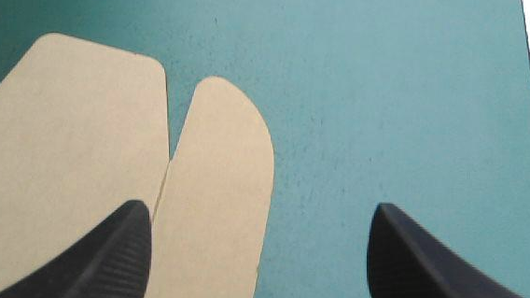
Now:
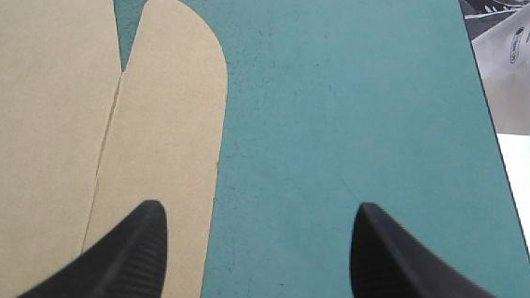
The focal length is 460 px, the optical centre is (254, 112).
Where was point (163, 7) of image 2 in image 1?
[215, 90]
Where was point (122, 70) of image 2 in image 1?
[170, 158]
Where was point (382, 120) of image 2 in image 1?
[434, 227]
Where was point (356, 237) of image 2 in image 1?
on the gripper
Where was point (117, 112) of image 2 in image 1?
[162, 205]
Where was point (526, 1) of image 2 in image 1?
out of view
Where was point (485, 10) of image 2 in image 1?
out of view
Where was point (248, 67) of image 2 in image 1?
[296, 159]
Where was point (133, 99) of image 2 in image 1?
[179, 191]
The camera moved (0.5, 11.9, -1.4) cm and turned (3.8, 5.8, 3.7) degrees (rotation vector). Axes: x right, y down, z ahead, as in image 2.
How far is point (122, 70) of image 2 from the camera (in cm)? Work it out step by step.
Match in image 1: (170, 158)
Lens distortion: small
Corrected for the turn = (170, 158) rotated by (-3.8, -5.8, -3.7) degrees = (124, 198)
Parallax in y = 198 - 70 = 128 px
Pixels from centre = 198 - 112 = 86 px
Depth = (focal length × move down - pixels from centre × move ahead) / parallax = (460 × 11.9 - 86 × (-1.4)) / 128 = (5474 - (-120.4)) / 128 = 5594.4 / 128 = 43.7 cm
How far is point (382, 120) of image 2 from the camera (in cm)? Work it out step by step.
Match in image 1: (434, 227)
Lens distortion: small
Corrected for the turn = (434, 227) rotated by (-3.8, -5.8, -3.7) degrees = (393, 245)
Parallax in y = 245 - 120 = 125 px
Pixels from centre = 245 - 112 = 133 px
Depth = (focal length × move down - pixels from centre × move ahead) / parallax = (460 × 11.9 - 133 × (-1.4)) / 125 = (5474 - (-186.2)) / 125 = 5660.2 / 125 = 45.3 cm
